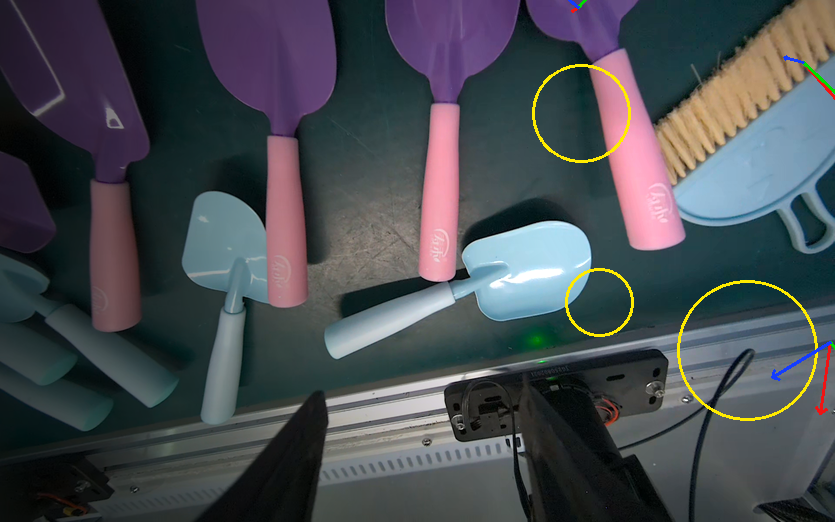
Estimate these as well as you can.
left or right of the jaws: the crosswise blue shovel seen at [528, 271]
right
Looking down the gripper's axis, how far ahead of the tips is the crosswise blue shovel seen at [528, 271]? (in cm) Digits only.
12.4
